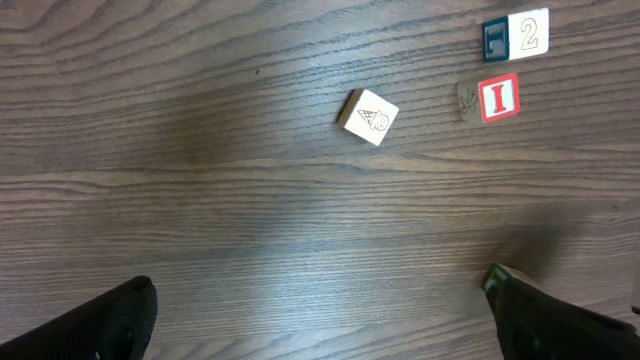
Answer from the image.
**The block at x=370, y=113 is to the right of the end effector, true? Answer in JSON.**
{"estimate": true}

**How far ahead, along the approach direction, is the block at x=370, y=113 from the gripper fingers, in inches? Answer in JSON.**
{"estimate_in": 6.0}

